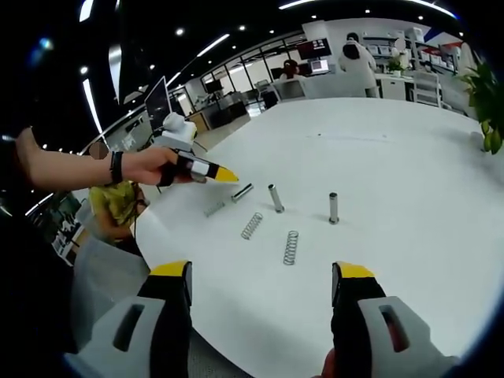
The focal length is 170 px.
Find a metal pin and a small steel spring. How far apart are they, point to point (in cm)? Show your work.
Metal pin: at (279, 208), depth ≈ 30.1 cm
Small steel spring: at (256, 220), depth ≈ 31.1 cm
Offset across the image ≈ 4.8 cm
Depth offset = 31.1 - 30.1 = 1.0 cm
Total distance = √(offset across the image² + depth offset²) = √(4.8² + 1.0²) = 4.9 cm
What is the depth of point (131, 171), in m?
0.25
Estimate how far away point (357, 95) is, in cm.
86.7
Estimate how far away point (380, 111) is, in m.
0.53
